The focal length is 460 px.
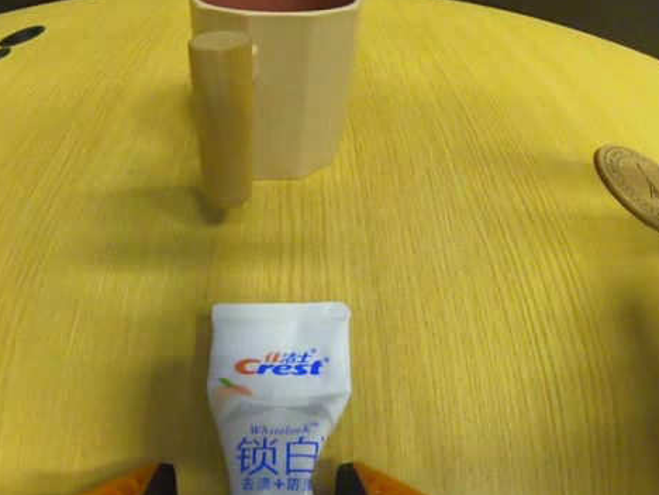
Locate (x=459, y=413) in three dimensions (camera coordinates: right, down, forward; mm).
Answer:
(50, 68, 152)

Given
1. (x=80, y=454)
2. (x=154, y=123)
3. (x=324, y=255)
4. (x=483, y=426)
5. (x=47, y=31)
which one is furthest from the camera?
(x=47, y=31)

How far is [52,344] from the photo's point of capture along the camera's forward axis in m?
0.149

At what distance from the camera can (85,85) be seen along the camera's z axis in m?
0.273

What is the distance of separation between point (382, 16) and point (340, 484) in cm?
43.9

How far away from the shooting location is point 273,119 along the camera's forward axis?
0.613 feet

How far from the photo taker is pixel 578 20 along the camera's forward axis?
17.97 inches

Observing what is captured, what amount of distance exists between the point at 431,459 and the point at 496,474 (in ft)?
0.089

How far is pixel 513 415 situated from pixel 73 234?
0.686 ft

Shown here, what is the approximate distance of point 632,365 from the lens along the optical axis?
0.173 meters

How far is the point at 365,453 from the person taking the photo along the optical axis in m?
0.139

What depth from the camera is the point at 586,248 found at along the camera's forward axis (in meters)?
0.219

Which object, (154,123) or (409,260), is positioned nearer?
(409,260)

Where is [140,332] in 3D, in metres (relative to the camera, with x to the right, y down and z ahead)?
(-0.072, 0.036, 0.159)

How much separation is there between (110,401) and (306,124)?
0.499 ft

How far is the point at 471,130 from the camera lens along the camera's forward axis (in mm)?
272

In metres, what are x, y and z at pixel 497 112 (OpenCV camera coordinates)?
(0.121, -0.109, 0.292)

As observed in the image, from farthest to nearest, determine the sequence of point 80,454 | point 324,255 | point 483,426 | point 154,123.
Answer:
point 154,123, point 324,255, point 483,426, point 80,454

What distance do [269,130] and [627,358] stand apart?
0.670 ft

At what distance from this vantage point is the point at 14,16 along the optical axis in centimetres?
39.4

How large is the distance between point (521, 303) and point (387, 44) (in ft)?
0.895

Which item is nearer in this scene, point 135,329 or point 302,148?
point 135,329

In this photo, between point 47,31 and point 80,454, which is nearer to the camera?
point 80,454
